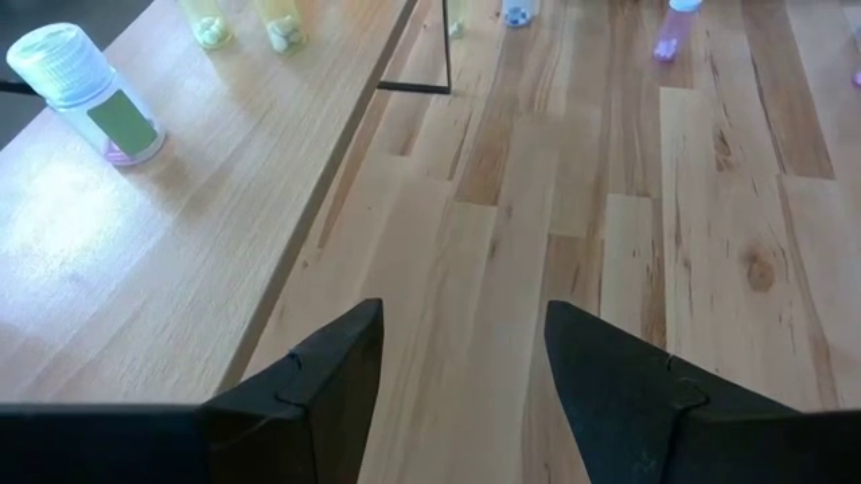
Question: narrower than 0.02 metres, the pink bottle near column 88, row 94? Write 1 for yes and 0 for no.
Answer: 0

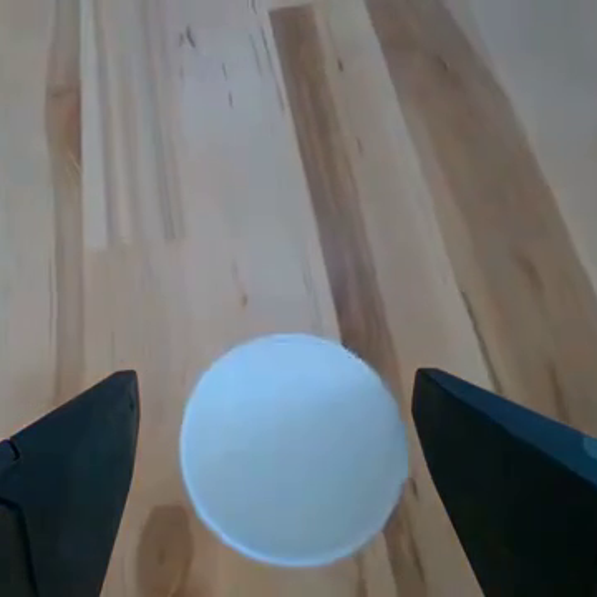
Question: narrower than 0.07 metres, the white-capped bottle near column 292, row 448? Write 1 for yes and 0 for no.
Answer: 1

